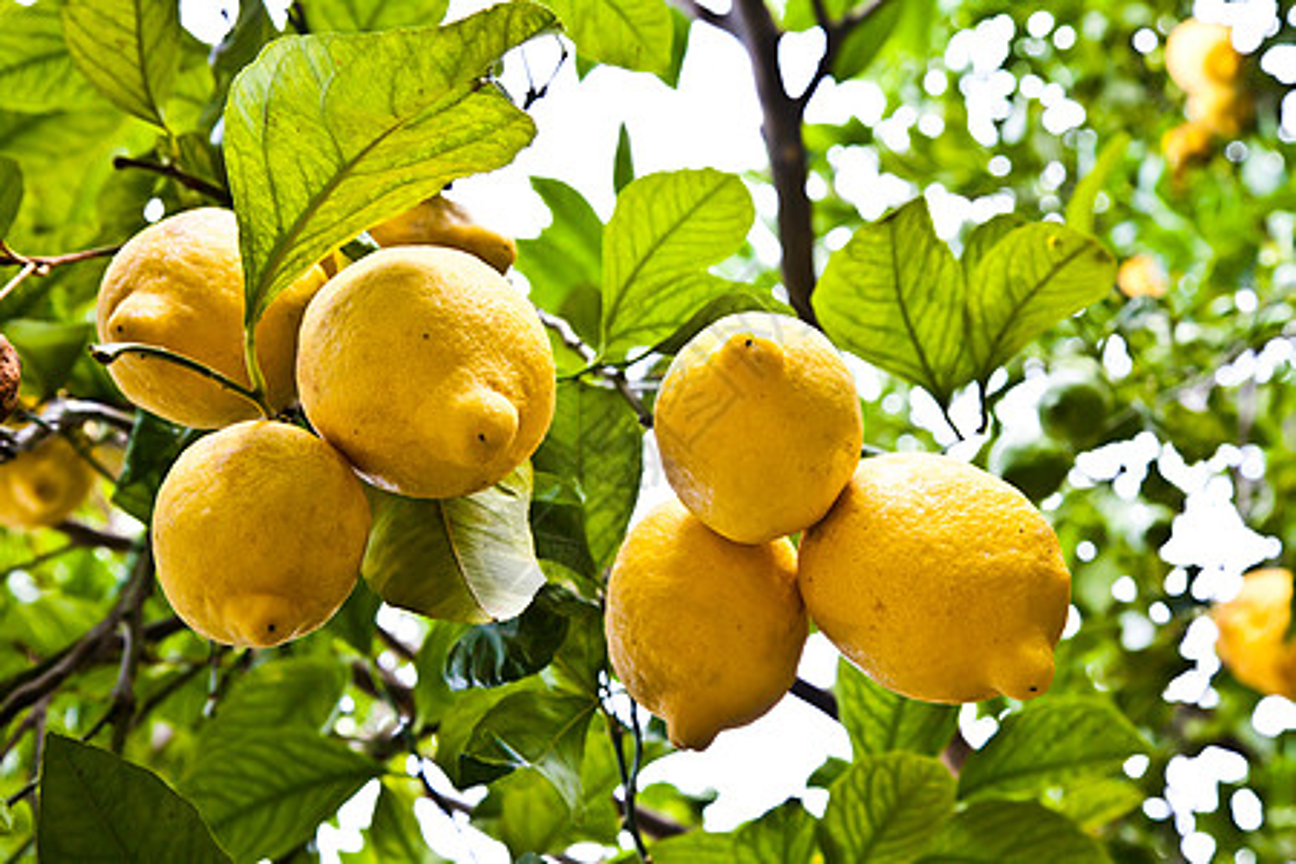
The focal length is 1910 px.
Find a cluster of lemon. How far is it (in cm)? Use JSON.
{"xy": [853, 563], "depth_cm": 57.6}
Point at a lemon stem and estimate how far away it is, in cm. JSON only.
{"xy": [185, 364], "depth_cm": 56.2}
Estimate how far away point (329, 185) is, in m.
0.55
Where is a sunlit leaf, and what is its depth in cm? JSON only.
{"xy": [456, 554], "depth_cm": 61.0}
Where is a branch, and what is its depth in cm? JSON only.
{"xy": [177, 177], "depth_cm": 70.2}
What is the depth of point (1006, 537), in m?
0.57
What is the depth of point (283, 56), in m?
0.53
